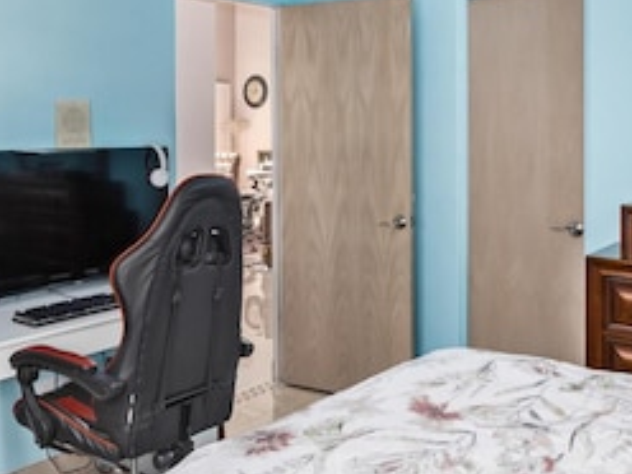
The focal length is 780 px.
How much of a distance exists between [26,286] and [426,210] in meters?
1.93

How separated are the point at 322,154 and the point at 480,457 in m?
2.78

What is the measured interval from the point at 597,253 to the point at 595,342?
1.10 ft

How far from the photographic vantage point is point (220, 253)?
2459mm

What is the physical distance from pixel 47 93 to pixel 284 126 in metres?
1.46

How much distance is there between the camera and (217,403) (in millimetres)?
2626

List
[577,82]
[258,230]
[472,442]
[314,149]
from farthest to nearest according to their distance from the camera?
[258,230]
[314,149]
[577,82]
[472,442]

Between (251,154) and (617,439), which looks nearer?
(617,439)

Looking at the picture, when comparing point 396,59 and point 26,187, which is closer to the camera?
point 26,187

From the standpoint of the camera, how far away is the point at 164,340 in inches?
93.3

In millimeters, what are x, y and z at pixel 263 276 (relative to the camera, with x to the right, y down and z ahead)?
(-432, 303, 6699)

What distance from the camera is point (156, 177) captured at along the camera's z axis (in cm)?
335

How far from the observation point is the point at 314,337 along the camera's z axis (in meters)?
4.28

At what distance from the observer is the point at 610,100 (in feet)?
10.8

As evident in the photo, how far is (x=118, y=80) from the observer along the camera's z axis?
3.32 metres

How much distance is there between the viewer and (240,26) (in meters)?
8.99

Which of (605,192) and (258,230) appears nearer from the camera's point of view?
(605,192)

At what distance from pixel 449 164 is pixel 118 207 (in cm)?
161

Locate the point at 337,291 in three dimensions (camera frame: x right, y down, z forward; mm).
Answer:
(117, 268, 4162)

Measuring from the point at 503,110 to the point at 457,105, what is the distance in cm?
23

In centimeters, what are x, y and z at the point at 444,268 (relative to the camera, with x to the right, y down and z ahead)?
(65, 14, 396)

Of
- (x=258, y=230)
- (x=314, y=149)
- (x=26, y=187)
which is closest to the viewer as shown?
(x=26, y=187)

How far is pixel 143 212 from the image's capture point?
3390 mm
